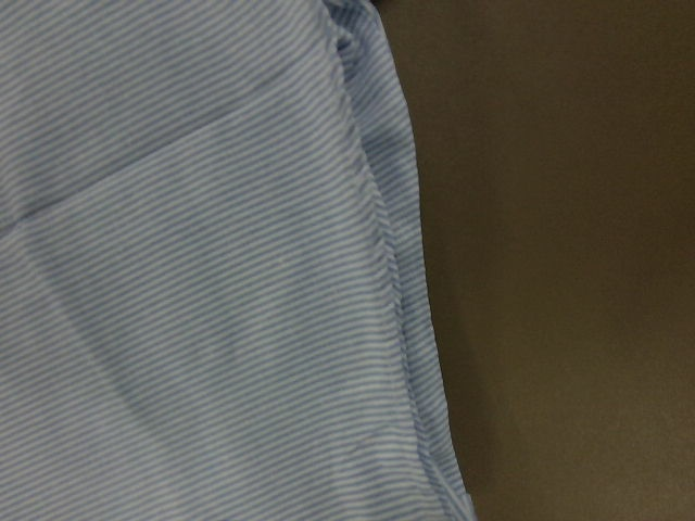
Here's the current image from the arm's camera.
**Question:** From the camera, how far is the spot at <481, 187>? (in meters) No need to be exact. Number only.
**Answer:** 0.17

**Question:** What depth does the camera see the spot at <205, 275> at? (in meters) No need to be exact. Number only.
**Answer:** 0.17

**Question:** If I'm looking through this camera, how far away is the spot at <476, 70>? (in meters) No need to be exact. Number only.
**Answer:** 0.16

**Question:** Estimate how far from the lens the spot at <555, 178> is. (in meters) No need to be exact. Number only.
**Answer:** 0.16

